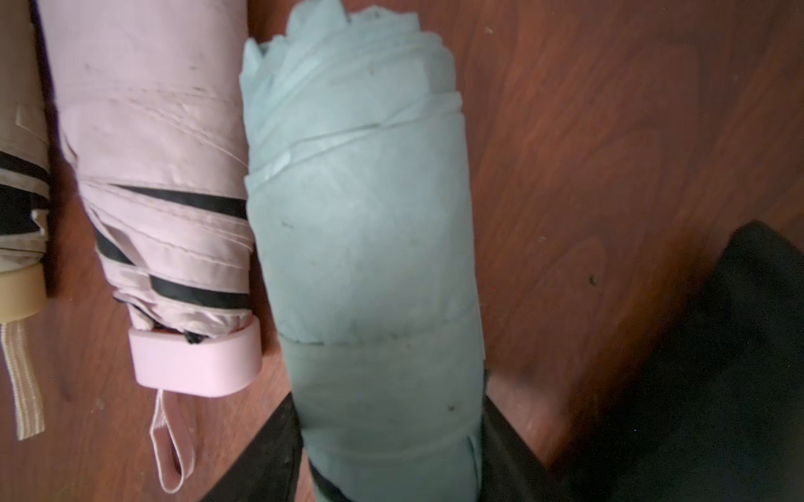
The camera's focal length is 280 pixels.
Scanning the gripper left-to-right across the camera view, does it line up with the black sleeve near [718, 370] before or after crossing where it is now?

After

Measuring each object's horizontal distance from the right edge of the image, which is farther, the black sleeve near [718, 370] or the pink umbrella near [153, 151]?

The pink umbrella

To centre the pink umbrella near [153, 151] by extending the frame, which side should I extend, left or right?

Left

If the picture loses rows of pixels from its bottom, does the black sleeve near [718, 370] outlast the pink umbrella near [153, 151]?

No

